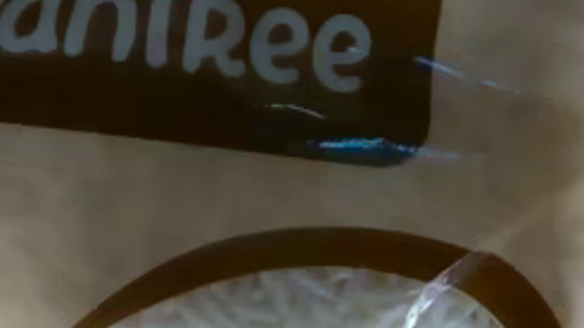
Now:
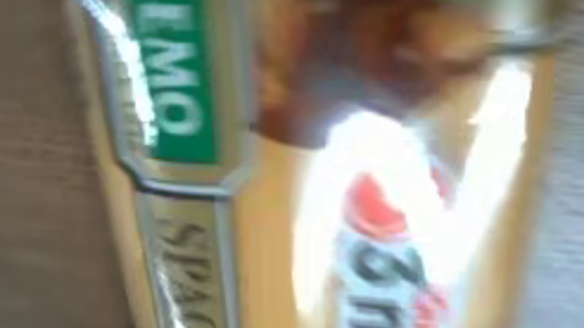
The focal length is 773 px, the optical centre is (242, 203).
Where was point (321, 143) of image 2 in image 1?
out of view
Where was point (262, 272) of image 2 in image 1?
out of view
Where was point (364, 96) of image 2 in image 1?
out of view
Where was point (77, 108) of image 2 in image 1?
out of view
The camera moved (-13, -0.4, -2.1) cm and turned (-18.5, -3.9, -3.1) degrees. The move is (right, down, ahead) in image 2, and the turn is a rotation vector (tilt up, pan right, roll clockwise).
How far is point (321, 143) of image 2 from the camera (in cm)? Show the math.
Match in image 1: out of view, so can't triangulate
Depth ≈ 12.6 cm
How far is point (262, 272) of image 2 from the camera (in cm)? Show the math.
Match in image 1: out of view, so can't triangulate
Depth ≈ 14.5 cm
